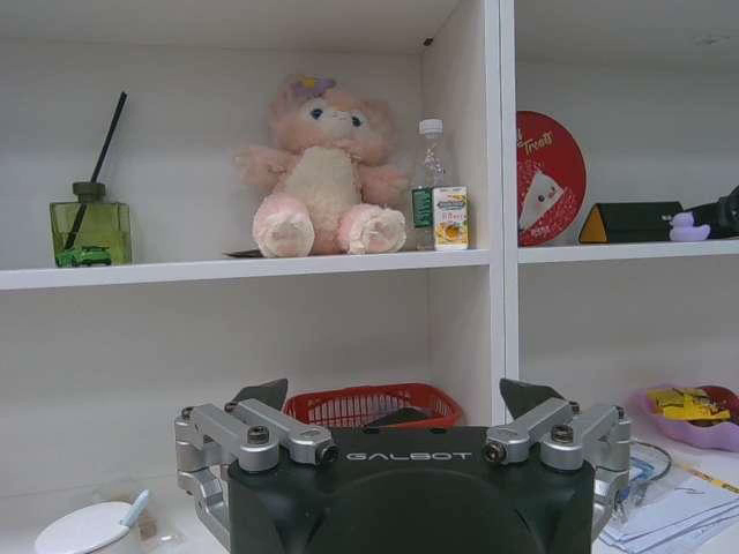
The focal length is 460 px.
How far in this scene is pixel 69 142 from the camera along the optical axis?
2.163ft

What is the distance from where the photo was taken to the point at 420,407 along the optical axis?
772 mm

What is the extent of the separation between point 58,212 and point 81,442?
0.351 m

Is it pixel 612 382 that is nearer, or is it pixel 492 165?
pixel 492 165

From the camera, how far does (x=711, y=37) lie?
0.720m

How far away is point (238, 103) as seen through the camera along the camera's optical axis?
70.3cm

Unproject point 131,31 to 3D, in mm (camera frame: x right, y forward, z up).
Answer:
(-334, 625, 349)

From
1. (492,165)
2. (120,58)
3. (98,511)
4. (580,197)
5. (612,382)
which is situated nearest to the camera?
(98,511)

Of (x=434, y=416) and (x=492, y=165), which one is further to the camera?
(x=434, y=416)

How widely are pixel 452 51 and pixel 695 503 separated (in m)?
0.677

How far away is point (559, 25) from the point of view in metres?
0.659

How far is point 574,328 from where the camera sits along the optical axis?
2.783 ft

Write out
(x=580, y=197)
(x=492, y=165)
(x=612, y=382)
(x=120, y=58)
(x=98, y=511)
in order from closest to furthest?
(x=98, y=511) → (x=492, y=165) → (x=120, y=58) → (x=580, y=197) → (x=612, y=382)

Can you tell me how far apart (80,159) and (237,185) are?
226 millimetres

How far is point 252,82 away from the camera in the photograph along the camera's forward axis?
70.4 centimetres

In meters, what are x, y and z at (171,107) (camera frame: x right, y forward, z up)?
(-0.303, 0.684, 0.265)

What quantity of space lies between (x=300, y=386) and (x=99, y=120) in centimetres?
50.8

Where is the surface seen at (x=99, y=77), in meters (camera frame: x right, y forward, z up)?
(-0.398, 0.660, 0.301)

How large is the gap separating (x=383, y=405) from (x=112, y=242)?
19.32 inches

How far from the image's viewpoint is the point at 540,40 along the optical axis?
70.8cm

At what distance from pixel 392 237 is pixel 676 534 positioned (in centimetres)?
48.2

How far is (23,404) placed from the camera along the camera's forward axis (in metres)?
0.674

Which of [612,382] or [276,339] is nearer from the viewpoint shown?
[276,339]
